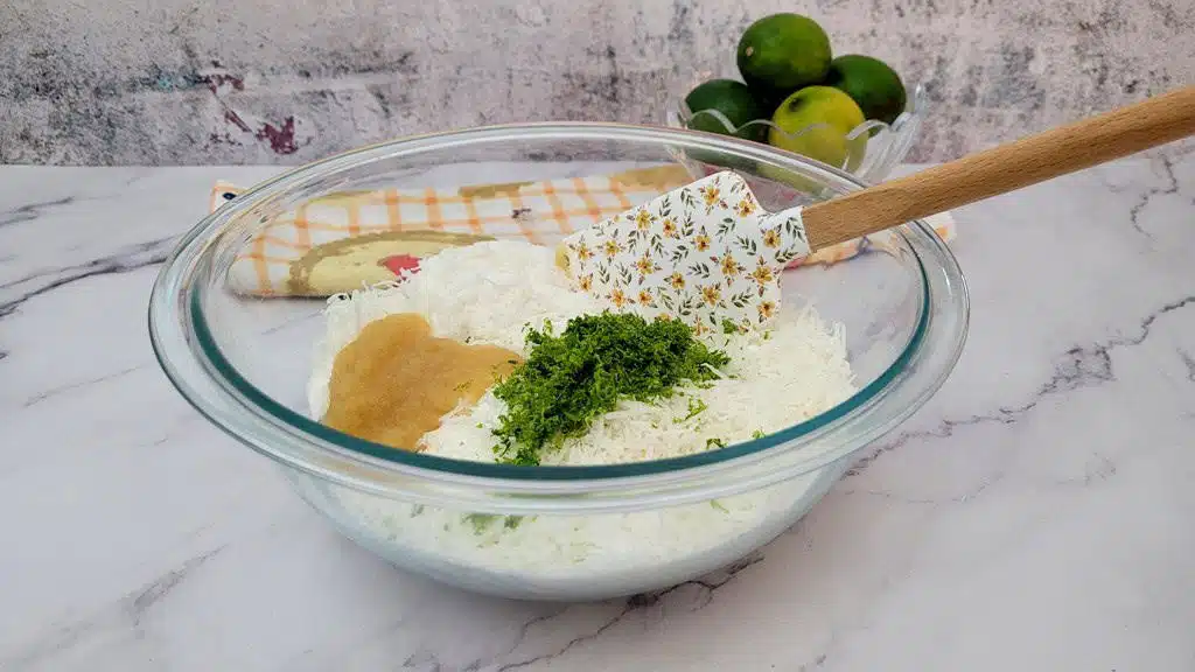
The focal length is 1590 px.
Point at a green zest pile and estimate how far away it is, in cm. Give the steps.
Location: (594, 378)
Edges: (494, 431), (692, 335)
Apparent size = sqrt((692 - 494)^2 + (431 - 335)^2) = 220 px
Physical size ≈ 8.1 cm
Distance = focal length * physical size / apparent size = 1590 * 8.1 / 220 = 58.5 cm
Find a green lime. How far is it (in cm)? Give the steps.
Location: (783, 54)
Edges: (739, 64), (829, 43)
Apparent size = sqrt((829 - 739)^2 + (64 - 43)^2) = 92 px
Physical size ≈ 4.5 cm
Distance = focal length * physical size / apparent size = 1590 * 4.5 / 92 = 77.8 cm
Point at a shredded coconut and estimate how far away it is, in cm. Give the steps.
Location: (614, 438)
Edges: (313, 410), (819, 481)
Apparent size = sqrt((819 - 313)^2 + (481 - 410)^2) = 511 px
Physical size ≈ 18.2 cm
Distance = focal length * physical size / apparent size = 1590 * 18.2 / 511 = 56.6 cm
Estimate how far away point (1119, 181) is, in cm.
87.8
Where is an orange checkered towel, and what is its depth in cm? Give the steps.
Location: (438, 225)
Edges: (235, 260), (951, 219)
Apparent size = sqrt((951 - 235)^2 + (260 - 219)^2) = 717 px
Physical size ≈ 31.9 cm
Distance = focal length * physical size / apparent size = 1590 * 31.9 / 717 = 70.7 cm
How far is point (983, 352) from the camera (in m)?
0.71
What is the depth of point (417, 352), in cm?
61.6
